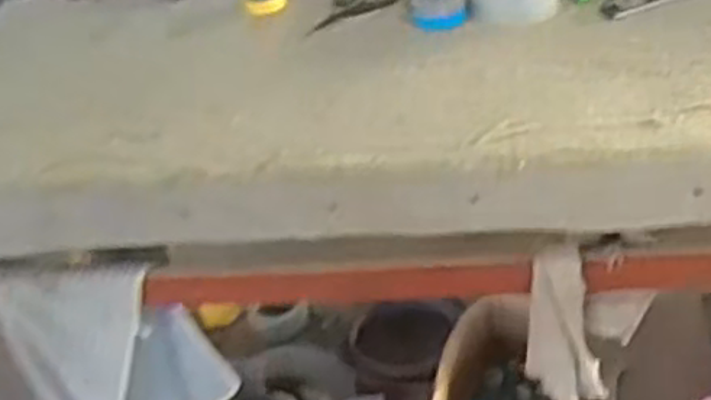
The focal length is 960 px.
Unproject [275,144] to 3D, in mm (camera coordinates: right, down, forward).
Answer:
(-85, -59, 1049)

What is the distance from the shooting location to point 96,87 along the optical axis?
4.149 feet

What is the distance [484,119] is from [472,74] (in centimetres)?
8.8

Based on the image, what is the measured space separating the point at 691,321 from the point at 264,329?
0.716 meters

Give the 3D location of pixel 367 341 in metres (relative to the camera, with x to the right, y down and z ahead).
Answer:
(0.020, 0.240, 1.627)

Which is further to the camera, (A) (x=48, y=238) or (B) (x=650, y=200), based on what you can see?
(A) (x=48, y=238)

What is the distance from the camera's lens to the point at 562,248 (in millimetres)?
1054

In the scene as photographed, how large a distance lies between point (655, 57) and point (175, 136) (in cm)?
55.2

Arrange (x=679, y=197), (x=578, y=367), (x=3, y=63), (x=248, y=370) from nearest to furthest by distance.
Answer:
(x=679, y=197) < (x=578, y=367) < (x=3, y=63) < (x=248, y=370)

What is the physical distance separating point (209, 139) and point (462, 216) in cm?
30.3

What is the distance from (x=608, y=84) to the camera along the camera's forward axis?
1049 mm

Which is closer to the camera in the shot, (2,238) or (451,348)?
(2,238)

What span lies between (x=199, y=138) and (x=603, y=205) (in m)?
0.454

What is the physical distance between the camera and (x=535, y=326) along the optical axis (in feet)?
3.629

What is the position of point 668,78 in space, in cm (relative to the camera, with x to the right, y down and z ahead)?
(34.2, -13.3, 104.1)

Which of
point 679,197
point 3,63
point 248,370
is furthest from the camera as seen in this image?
point 248,370

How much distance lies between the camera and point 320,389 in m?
1.571

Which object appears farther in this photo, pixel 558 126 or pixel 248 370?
pixel 248 370

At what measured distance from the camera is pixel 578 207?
39.04 inches

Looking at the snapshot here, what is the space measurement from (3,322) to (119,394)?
16.5cm

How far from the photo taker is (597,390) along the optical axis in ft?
3.755

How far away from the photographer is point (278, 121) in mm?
1091

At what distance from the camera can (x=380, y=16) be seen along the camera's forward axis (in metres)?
1.264
